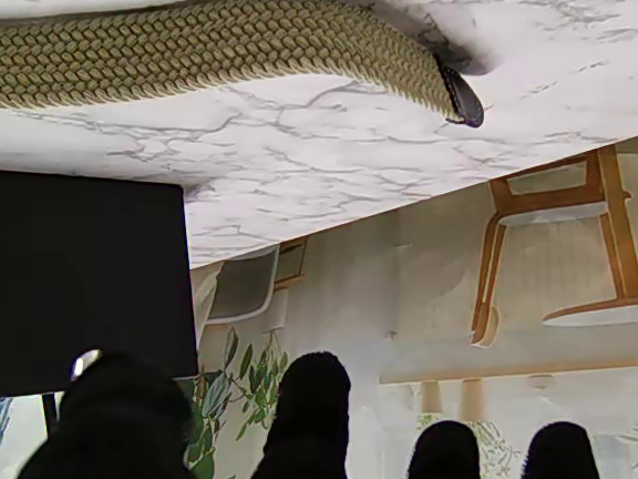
Query: Could you tell me how far apart the box @ (68, 278) and the belt @ (134, 53) really are in cm? Answer in JSON.
Result: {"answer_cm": 22.8}
Query: Is it the case that the belt @ (134, 53) lies farther from the camera than the box @ (68, 278)? Answer in JSON.
Result: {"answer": false}
Query: Taking the point at (62, 189) as the closer one, how much farther is the point at (526, 437) in cm? Answer in JSON.
Result: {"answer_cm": 16.4}
